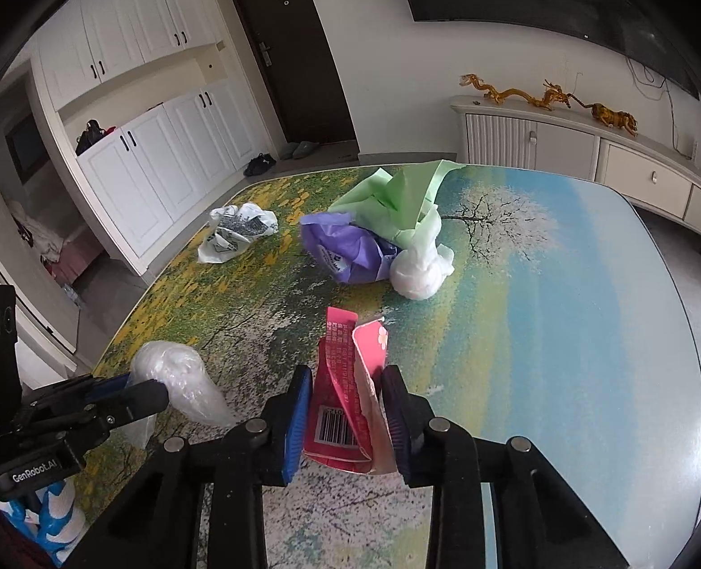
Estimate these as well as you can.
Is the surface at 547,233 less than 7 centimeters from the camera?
No
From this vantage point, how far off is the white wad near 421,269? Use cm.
Roughly 13.8 centimeters
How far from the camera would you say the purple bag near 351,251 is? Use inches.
Roughly 5.5 inches
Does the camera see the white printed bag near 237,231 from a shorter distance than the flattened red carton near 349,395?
No
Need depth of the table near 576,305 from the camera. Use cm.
Roughly 13.7 centimeters
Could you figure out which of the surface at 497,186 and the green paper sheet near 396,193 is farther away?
The surface at 497,186
